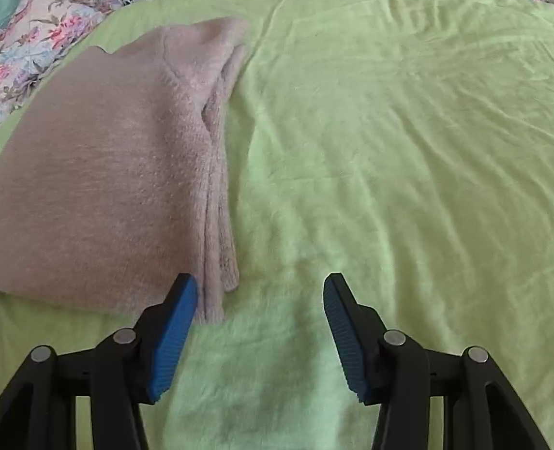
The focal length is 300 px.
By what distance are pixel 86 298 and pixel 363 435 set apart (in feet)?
0.494

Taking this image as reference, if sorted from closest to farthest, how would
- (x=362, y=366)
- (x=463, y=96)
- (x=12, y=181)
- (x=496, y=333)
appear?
(x=362, y=366), (x=496, y=333), (x=12, y=181), (x=463, y=96)

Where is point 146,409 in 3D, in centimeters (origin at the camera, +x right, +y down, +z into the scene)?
(-6.3, 9.3, 11.7)

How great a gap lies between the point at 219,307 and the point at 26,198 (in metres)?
0.158

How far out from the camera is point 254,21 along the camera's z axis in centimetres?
29.9

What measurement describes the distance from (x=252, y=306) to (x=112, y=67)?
0.762 feet

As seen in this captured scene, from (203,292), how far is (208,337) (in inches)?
0.95

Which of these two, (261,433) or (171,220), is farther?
(171,220)

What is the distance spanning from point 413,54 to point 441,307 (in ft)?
0.814

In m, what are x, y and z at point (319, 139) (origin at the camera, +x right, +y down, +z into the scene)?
(0.030, -0.059, 0.199)

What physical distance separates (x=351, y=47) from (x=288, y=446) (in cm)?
32.6

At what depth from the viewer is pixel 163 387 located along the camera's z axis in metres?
0.071

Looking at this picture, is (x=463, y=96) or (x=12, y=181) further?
(x=463, y=96)

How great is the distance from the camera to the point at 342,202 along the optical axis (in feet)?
0.563

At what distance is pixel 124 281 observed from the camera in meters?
0.130

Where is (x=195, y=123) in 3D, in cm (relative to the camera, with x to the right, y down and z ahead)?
(-4.3, -5.3, 14.7)

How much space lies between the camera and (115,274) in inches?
5.20

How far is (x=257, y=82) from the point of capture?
24.2 cm

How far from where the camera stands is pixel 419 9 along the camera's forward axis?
270mm

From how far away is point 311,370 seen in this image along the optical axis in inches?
4.84

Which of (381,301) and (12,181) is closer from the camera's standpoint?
(381,301)

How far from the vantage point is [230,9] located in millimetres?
325

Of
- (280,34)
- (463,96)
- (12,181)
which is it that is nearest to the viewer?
(12,181)
